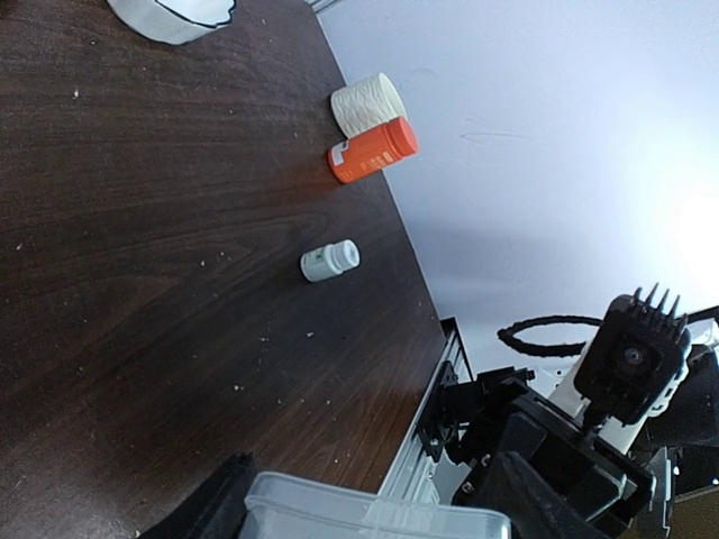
point (243, 174) z distance from camera = 31.5 cm
point (553, 173)/point (167, 163) closer to camera = Point (167, 163)
camera range to point (366, 250) = 49.6 cm
estimated depth of point (342, 81) = 60.4 cm
more distant of point (196, 286) / point (585, 177) = Point (585, 177)
est. distance point (243, 174) to point (366, 250) = 21.8 cm
Distance (point (342, 81), point (553, 173)) = 40.7 cm
